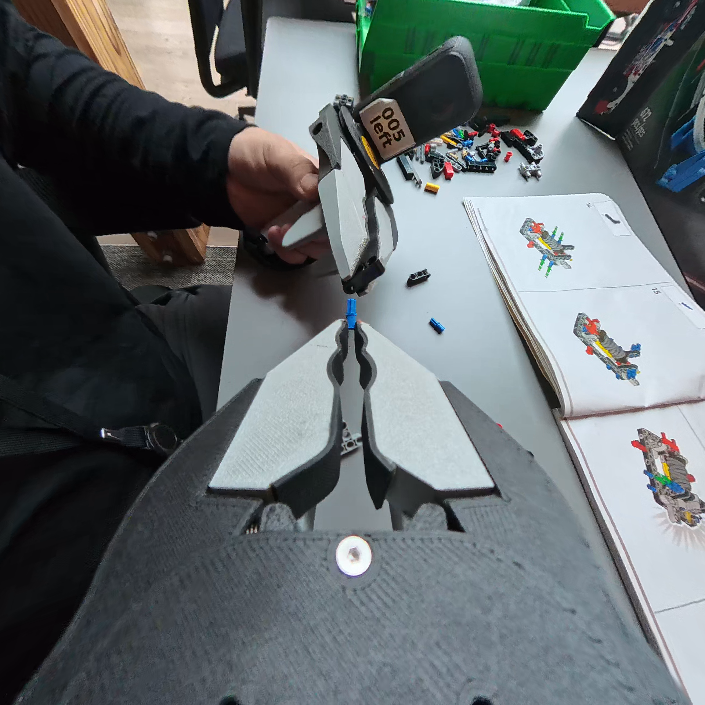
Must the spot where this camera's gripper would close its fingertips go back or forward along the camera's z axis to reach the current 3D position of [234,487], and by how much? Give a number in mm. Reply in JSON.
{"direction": "back", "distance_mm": 89}

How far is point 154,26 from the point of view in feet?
5.91

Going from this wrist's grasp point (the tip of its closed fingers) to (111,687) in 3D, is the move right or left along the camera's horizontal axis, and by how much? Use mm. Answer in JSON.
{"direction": "left", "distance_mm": 30}

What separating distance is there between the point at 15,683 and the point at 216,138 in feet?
1.26

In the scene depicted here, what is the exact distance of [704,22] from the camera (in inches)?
12.76

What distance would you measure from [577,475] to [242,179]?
1.185 feet

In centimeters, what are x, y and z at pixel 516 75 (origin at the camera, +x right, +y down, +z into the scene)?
(22.1, -37.4, 39.9)

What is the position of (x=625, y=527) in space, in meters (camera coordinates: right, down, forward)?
(0.199, 0.128, 0.215)

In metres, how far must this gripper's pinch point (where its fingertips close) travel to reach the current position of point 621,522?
0.25

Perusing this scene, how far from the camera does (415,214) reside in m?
0.34

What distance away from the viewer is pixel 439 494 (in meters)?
0.06

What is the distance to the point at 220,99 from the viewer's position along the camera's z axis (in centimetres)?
157.6

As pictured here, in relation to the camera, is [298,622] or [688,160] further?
[688,160]

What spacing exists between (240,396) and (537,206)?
0.42 meters

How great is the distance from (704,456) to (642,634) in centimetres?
14.8

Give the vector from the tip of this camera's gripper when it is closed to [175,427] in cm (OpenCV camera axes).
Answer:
(-15.7, 8.1, 11.1)

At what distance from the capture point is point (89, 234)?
307 mm

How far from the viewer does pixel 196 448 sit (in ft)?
0.24

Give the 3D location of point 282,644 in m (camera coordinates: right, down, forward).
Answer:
(-0.010, 0.040, 0.041)

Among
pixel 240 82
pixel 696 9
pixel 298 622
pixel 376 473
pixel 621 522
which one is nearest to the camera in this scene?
pixel 298 622

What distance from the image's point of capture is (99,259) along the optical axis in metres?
0.37

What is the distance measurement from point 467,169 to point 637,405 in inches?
12.33

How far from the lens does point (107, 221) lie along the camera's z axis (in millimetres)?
302

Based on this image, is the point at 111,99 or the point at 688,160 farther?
the point at 688,160

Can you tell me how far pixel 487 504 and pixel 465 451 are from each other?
13 millimetres

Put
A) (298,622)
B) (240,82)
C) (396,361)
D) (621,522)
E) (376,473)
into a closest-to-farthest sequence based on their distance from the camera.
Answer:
(298,622)
(376,473)
(396,361)
(621,522)
(240,82)

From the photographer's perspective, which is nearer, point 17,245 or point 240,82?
point 17,245
